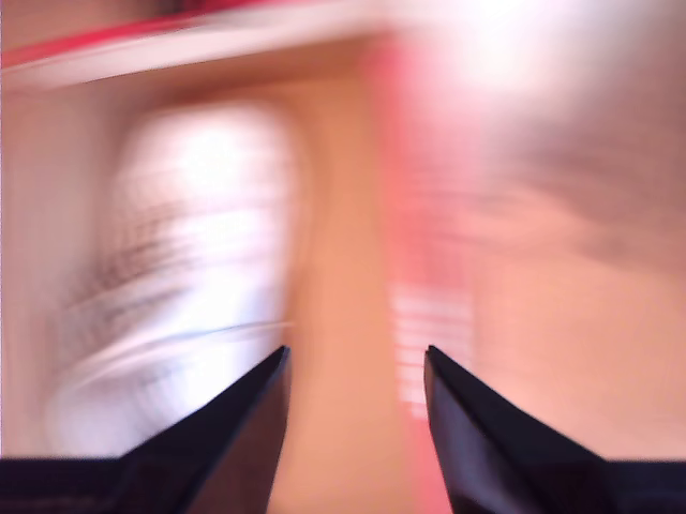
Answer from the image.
Tell me which of the spot at pixel (481, 498) and the spot at pixel (579, 301) is more distant from the lens.
spot at pixel (579, 301)
For the spot at pixel (505, 428) and the spot at pixel (557, 209), which is farther from the camera?
spot at pixel (557, 209)
does the camera sit more than 40 cm from the spot at pixel (622, 361)
no
From this vantage point, how far off is the spot at pixel (632, 356)? (Unit: cm) Just the number.
28.3
How far away from the viewer does the spot at pixel (361, 311) sit? (Unit: cm) Just the number.
32.5
